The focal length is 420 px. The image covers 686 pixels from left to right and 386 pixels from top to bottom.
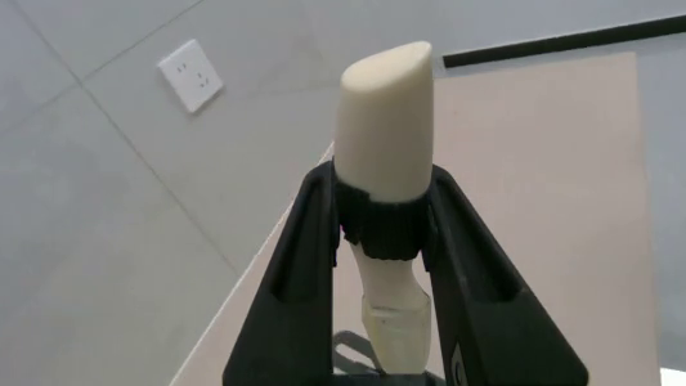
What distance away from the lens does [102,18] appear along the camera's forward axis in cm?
57.6

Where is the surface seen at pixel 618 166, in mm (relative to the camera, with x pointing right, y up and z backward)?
(435, 42, -656)

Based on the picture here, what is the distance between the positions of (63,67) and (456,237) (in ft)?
2.00

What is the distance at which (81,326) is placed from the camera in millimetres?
539

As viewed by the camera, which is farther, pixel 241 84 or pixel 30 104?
pixel 241 84

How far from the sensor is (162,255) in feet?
2.11

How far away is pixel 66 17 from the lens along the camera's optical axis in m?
0.54

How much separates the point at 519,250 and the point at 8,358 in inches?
25.61

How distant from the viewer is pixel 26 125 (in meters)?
0.50

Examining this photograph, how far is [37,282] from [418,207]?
22.25 inches

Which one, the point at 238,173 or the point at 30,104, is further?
the point at 238,173

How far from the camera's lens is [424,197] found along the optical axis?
98mm

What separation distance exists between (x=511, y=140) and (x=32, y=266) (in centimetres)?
78.4

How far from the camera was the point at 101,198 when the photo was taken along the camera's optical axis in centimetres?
57.1

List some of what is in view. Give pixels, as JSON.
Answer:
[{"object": "knife", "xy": [386, 108]}]

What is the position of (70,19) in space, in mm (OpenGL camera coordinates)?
(-346, 220, -541)

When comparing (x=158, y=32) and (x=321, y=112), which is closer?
(x=158, y=32)

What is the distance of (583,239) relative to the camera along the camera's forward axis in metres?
0.57
